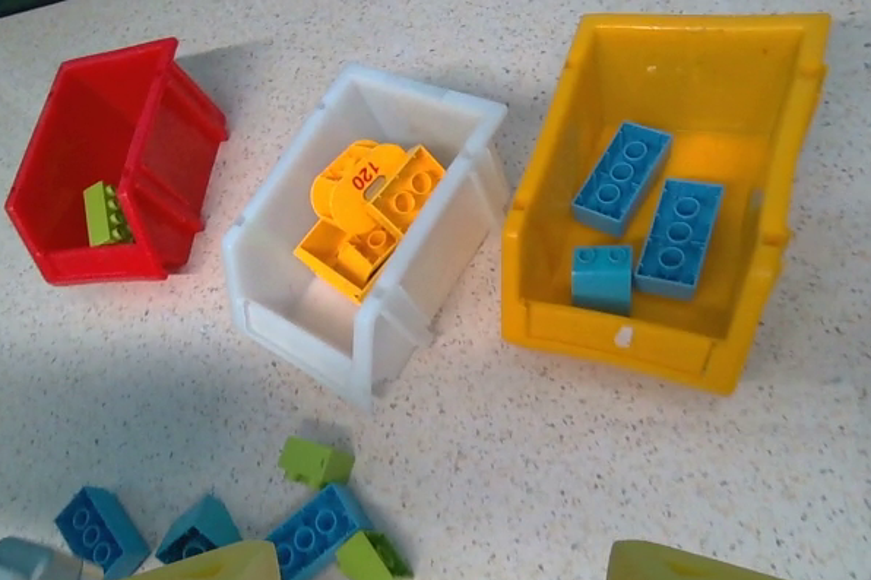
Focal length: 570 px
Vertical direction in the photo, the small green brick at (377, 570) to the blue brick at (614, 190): up.
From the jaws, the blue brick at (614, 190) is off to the right as seen in the photo.
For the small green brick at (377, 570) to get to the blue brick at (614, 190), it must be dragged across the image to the right.
